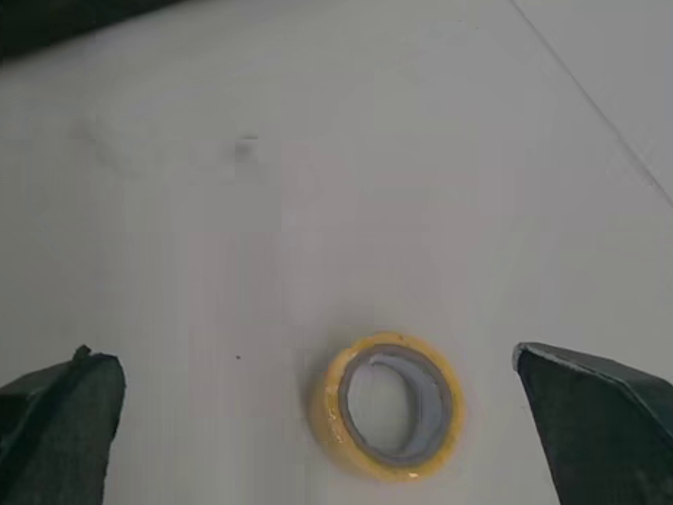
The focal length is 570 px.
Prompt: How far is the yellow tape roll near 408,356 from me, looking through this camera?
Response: approximately 183 millimetres

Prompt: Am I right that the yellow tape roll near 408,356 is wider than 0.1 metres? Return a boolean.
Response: false

